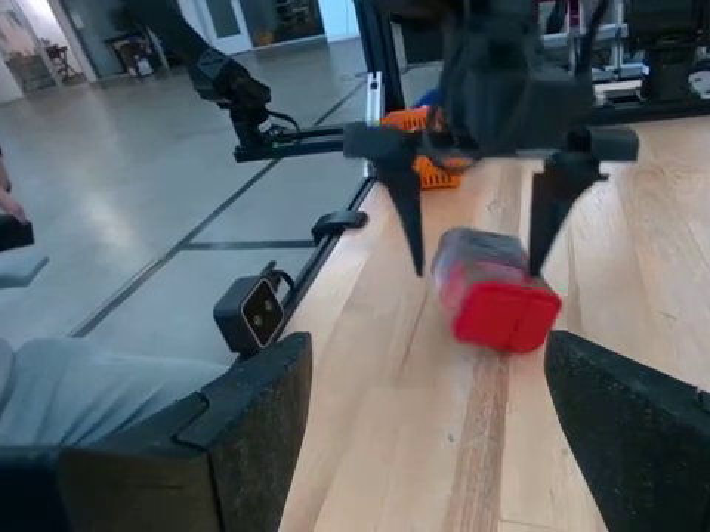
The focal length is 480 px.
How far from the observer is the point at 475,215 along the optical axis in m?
0.491

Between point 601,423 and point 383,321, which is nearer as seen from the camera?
point 601,423

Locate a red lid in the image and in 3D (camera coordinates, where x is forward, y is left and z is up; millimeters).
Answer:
[506,314], at (302, -98, -31)

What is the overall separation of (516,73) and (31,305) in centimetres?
275.5

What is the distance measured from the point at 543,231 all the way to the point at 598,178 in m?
0.047

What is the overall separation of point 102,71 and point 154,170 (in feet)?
9.026

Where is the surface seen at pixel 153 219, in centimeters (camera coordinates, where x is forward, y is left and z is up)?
(298.6, 122.7, 28.4)

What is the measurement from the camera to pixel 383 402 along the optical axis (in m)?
0.313

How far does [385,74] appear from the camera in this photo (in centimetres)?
66.0

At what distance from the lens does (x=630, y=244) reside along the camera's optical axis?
39.0 centimetres

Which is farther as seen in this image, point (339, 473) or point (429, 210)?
point (429, 210)

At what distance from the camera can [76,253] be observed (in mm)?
2815

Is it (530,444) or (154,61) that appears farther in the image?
(154,61)

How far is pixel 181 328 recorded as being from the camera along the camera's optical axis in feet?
6.383

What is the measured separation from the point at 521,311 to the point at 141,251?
2658mm

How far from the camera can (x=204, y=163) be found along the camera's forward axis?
3.681 m

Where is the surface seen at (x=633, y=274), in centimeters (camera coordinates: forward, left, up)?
(35.8, -21.7, -0.6)

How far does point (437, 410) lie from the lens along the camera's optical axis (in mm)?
298
